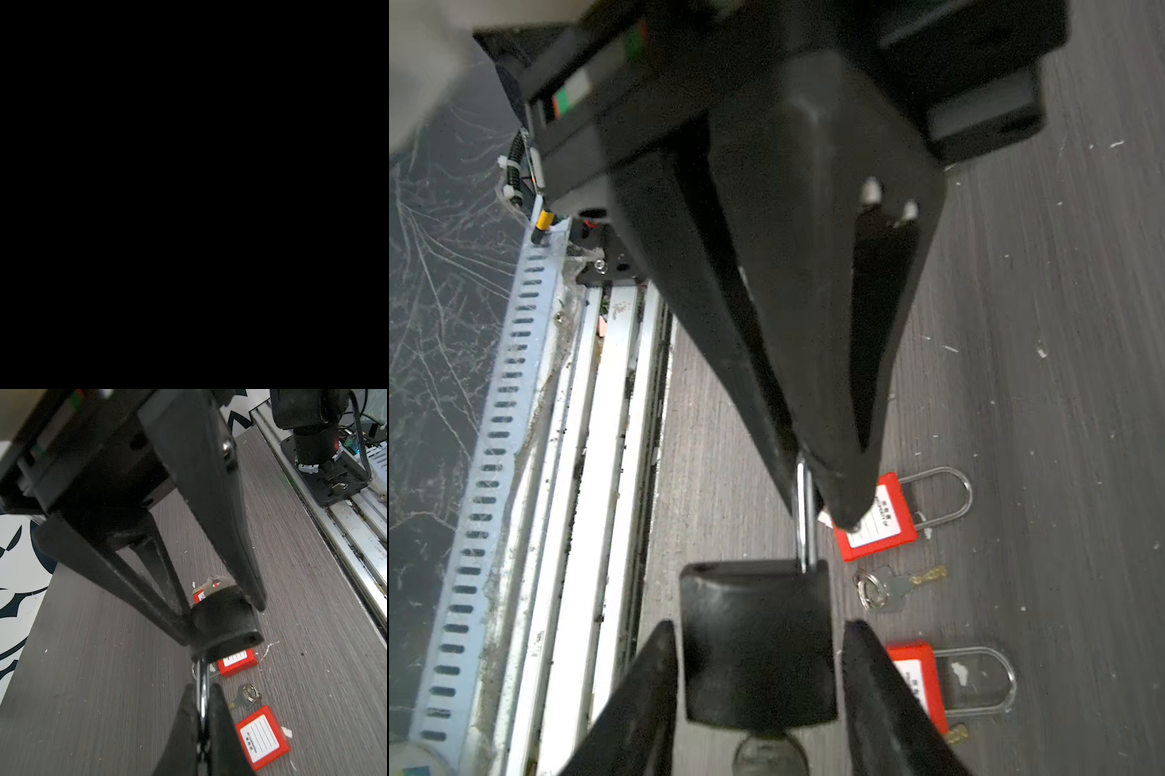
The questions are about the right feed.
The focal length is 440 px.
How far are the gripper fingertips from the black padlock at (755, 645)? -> 0.009 meters
